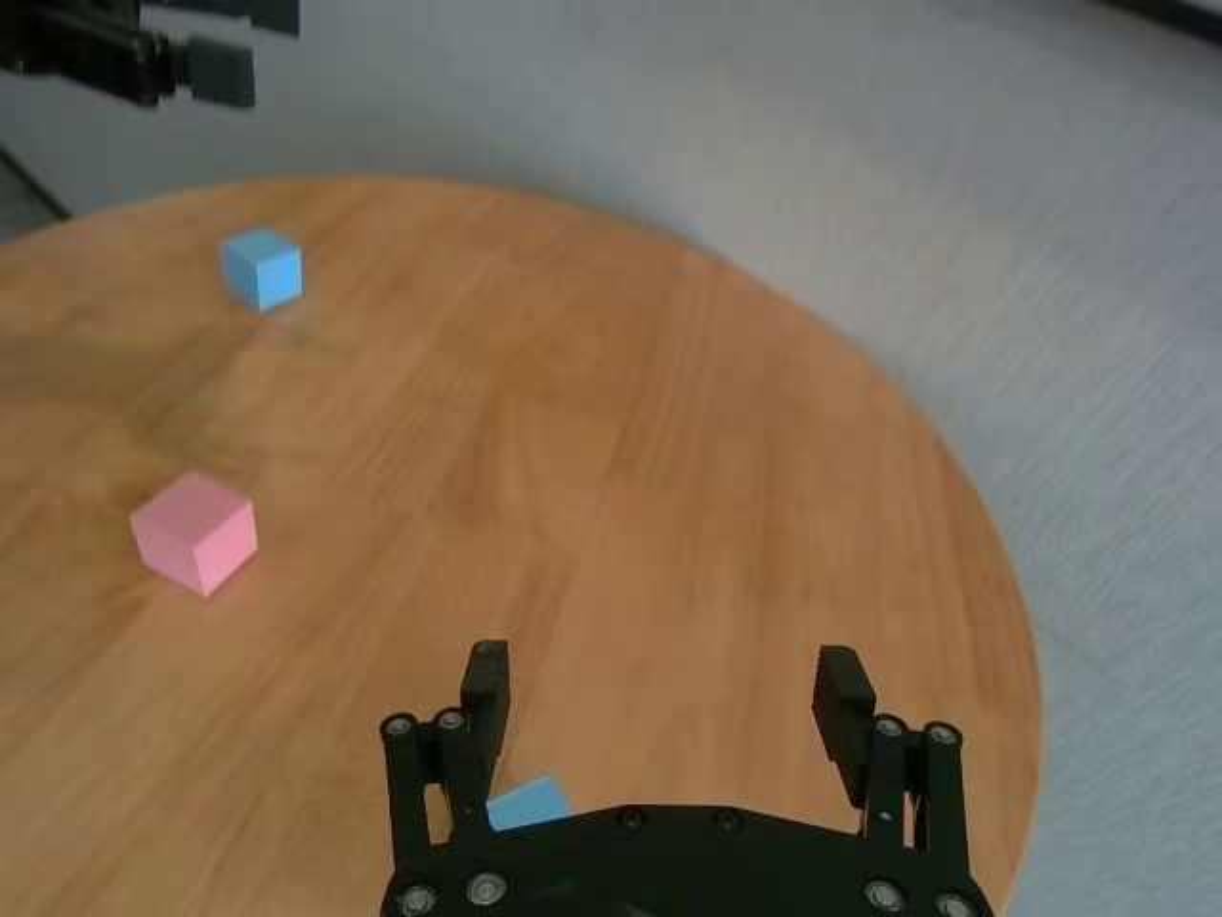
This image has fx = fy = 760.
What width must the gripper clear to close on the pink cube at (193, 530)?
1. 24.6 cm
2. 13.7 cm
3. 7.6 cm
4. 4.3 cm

4

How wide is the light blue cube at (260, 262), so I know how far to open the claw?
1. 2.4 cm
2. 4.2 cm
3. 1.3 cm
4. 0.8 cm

2

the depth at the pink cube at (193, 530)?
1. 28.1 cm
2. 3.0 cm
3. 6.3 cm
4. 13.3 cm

1

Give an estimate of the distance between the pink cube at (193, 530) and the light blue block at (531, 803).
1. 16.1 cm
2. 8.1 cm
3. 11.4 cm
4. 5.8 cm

1

